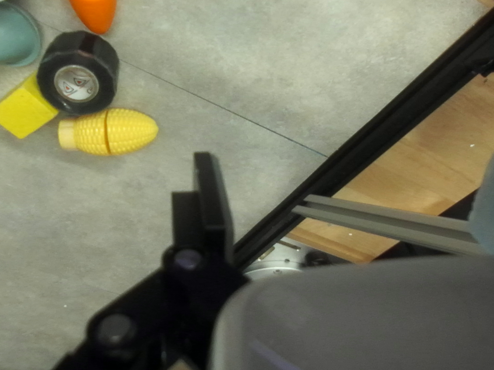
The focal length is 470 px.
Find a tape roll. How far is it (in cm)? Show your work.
Pixel: (79, 62)
Edges: (41, 60), (116, 85)
Size in the image = √((116 − 41)² + (85 − 60)²) = 79 px
Real size ≈ 5.3 cm
Distance from the camera = focal length × real size / size in the image = 470 × 5.3 / 79 = 31.5 cm
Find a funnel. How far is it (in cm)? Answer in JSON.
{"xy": [1, 28], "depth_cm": 32.2}
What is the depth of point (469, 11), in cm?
32.4
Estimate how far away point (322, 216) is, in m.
0.39
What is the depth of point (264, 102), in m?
0.38
